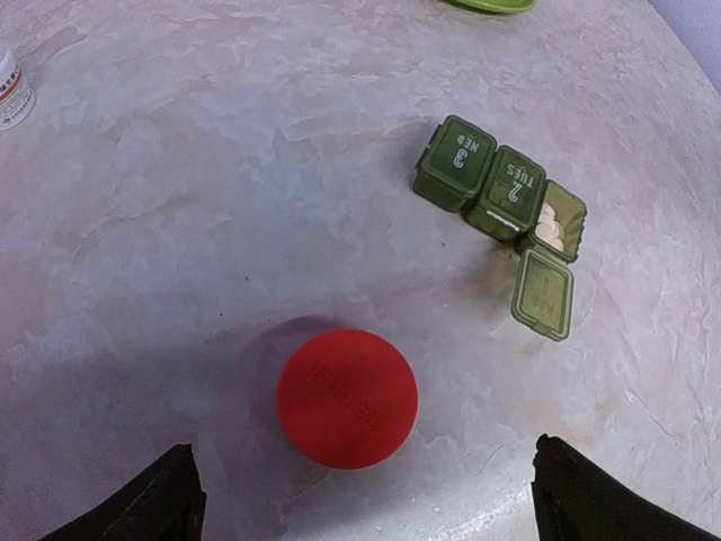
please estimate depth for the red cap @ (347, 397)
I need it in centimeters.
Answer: approximately 13.6 cm
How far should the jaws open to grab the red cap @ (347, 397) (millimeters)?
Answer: approximately 51 mm
